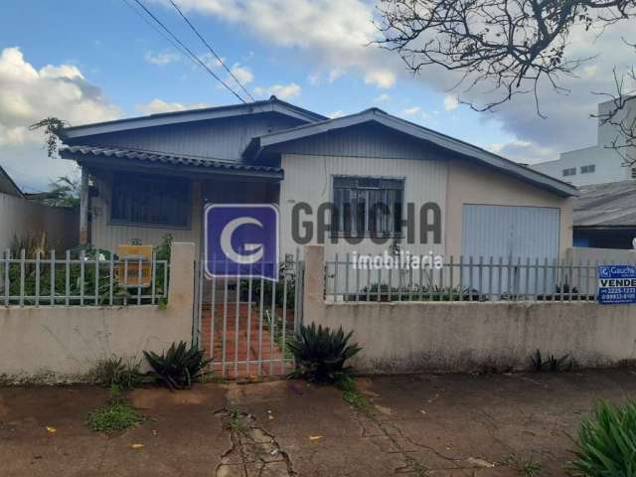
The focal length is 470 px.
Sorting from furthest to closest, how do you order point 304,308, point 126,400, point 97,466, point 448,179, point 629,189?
point 629,189 > point 448,179 > point 304,308 > point 126,400 > point 97,466

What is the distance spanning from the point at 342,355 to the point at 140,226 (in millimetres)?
6036

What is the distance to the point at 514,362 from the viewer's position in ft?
19.2

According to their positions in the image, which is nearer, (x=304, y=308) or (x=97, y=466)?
(x=97, y=466)

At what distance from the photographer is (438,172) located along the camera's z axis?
385 inches

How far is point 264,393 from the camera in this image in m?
4.78

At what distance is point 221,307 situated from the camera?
331 inches

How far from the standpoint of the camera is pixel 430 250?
9.78 meters

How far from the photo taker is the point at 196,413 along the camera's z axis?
4223 mm

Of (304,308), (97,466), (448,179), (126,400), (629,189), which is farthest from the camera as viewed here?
(629,189)

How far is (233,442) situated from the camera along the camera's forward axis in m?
3.74

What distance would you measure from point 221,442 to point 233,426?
27 centimetres

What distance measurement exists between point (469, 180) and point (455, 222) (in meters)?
0.95

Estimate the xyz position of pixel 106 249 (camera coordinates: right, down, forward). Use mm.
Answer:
(-4043, 219, 8984)

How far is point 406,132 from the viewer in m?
9.11

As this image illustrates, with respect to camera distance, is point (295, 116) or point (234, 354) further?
point (295, 116)

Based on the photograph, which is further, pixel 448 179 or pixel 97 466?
pixel 448 179

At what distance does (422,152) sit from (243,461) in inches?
298

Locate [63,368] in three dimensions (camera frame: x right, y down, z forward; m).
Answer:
(-2.56, 1.30, 4.71)

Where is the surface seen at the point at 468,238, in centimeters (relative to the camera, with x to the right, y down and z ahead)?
(321, 1, 999)

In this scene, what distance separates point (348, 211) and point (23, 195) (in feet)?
27.8

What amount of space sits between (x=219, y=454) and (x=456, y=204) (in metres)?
7.72

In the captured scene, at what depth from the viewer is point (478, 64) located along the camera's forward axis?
561cm
